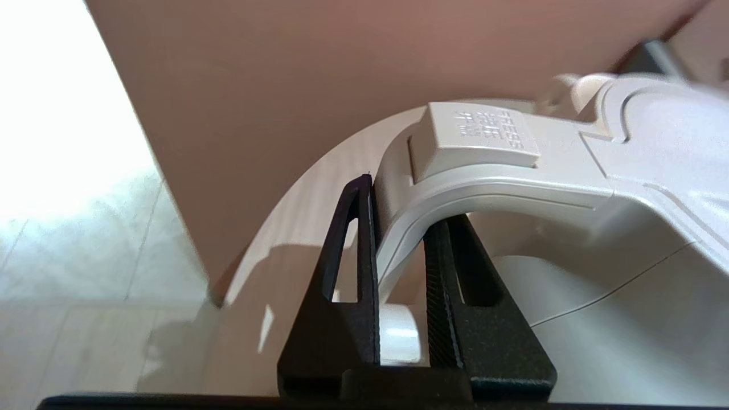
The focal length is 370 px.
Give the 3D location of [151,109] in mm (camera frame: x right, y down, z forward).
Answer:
(-275, -130, 479)

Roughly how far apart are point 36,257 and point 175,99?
0.885 metres

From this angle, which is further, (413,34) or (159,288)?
(159,288)

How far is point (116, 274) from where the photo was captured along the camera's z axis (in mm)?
1018

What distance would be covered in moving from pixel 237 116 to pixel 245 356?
0.339 m

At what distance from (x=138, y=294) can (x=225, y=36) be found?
0.864 metres

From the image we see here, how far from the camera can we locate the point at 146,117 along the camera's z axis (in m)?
0.488

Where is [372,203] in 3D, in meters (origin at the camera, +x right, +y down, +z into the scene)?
(0.003, -0.002, 0.132)

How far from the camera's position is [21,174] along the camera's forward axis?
1119 mm

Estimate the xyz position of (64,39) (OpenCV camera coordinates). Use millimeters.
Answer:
(-1165, -662, 1440)

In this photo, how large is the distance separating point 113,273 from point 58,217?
25.1 cm

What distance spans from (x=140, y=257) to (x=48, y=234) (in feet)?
0.857

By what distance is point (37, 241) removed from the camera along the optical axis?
3.368 feet

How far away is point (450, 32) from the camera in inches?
15.76

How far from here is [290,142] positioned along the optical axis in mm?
531

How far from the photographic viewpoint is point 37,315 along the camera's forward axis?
36.85 inches

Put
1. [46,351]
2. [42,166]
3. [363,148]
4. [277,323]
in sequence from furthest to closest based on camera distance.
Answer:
1. [42,166]
2. [46,351]
3. [363,148]
4. [277,323]

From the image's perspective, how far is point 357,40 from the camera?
40.6 centimetres

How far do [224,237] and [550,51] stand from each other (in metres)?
0.638

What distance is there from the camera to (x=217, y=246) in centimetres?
78.2

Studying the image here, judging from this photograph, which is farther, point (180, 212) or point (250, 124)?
point (180, 212)

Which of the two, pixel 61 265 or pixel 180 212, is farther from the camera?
pixel 61 265

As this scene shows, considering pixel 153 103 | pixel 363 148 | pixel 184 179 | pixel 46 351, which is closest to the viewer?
pixel 363 148
